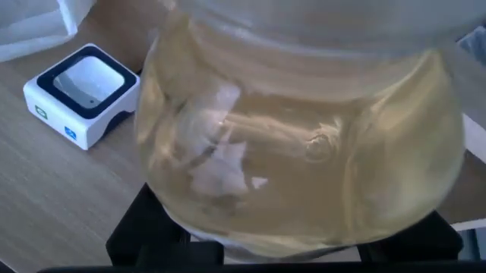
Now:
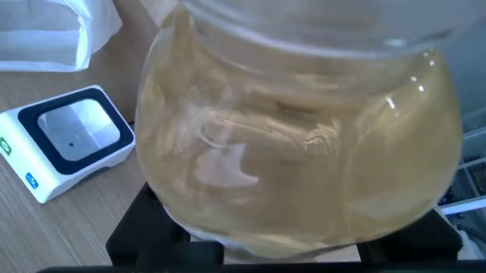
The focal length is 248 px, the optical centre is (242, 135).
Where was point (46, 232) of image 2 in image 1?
[99, 170]
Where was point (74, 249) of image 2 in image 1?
[124, 179]
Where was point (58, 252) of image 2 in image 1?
[113, 183]
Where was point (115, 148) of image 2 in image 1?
[123, 90]
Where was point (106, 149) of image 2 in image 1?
[116, 92]
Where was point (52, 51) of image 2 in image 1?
[47, 30]
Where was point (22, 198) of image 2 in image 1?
[71, 149]
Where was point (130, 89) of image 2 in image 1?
[129, 46]
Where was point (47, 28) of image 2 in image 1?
[36, 12]
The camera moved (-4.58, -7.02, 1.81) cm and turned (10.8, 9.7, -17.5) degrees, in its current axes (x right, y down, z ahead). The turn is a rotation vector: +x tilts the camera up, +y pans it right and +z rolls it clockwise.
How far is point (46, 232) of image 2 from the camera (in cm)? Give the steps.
Same point in image 1: (99, 170)
Lens distortion: small
Corrected for the turn = (99, 170) rotated by (-10.8, -9.7, 17.5) degrees = (19, 167)
Disparity in y = 167 - 232 = -65 px
Pixels from centre = 167 - 135 = 32 px
Depth = (focal length * move down - pixels from centre * move ahead) / disparity = (248 * (-7.02) - 32 * 1.81) / (-65) = (-1740.96 - 57.92) / (-65) = -1798.88 / (-65) = 27.7 cm
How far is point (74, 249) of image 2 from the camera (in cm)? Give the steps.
Same point in image 1: (124, 179)
Lens distortion: small
Corrected for the turn = (124, 179) rotated by (-10.8, -9.7, 17.5) degrees = (44, 185)
Disparity in y = 185 - 249 = -64 px
Pixels from centre = 185 - 135 = 50 px
Depth = (focal length * move down - pixels from centre * move ahead) / disparity = (248 * (-7.02) - 50 * 1.81) / (-64) = (-1740.96 - 90.5) / (-64) = -1831.46 / (-64) = 28.6 cm
